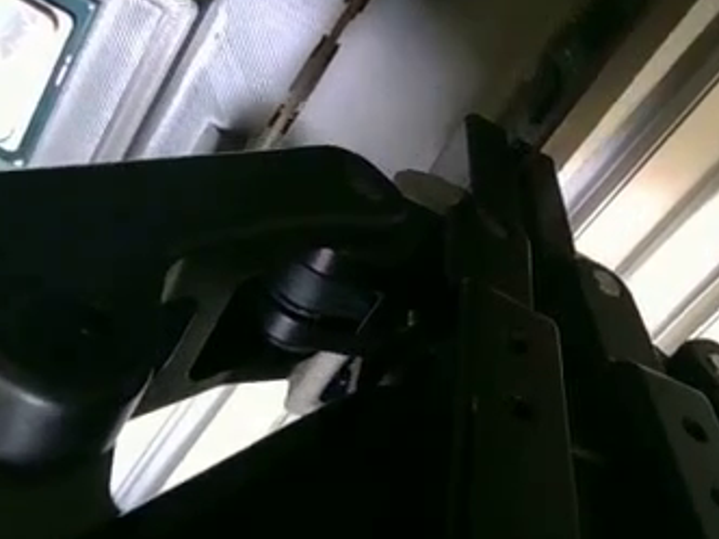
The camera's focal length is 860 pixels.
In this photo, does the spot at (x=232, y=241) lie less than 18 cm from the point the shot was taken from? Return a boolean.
True
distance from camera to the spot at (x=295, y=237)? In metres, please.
0.094 m
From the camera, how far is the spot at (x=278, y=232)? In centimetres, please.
9.2 cm
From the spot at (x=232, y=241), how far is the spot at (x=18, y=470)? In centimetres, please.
3.0 cm
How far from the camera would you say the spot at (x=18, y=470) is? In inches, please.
2.9 in
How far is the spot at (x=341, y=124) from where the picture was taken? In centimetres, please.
16.2 cm
